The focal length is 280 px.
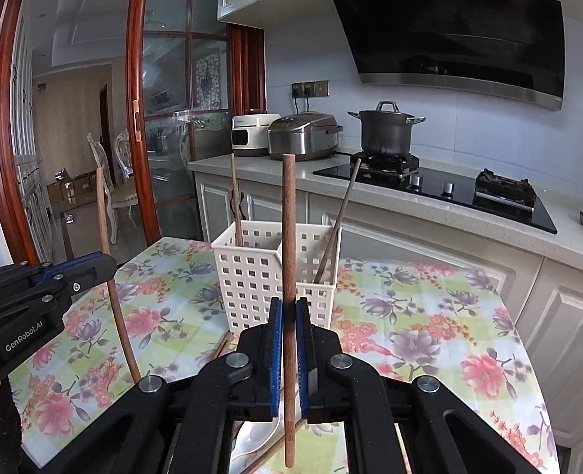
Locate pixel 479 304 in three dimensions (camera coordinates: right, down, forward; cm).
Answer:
(34.8, 12.4, 41.7)

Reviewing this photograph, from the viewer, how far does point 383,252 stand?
796 mm

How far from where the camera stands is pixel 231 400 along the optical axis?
0.217 ft

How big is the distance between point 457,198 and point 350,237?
0.353 meters

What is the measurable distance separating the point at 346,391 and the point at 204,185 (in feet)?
4.571

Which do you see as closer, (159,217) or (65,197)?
(159,217)

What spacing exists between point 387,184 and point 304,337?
78.4cm

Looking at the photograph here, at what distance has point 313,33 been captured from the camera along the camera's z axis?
4.088 feet

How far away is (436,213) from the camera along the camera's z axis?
61.9 centimetres

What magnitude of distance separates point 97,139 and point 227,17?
4914 mm

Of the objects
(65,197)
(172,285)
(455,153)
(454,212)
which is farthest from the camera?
(65,197)

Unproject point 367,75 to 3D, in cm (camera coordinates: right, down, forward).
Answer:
(34.3, -72.4, 106.4)

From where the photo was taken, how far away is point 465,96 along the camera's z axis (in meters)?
0.893

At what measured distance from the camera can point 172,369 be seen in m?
0.317

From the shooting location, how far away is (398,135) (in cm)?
87.1

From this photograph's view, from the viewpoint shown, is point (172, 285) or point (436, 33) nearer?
point (172, 285)

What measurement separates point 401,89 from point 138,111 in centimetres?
129.3

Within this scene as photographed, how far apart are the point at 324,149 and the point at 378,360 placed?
3.487 ft

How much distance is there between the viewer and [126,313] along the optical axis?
0.413 m

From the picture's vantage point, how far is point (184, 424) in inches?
2.02

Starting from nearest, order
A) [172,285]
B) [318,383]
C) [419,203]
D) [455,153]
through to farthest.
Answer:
[318,383] < [172,285] < [419,203] < [455,153]

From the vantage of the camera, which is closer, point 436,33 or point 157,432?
point 157,432

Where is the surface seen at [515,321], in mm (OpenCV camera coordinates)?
(613, 229, 546)
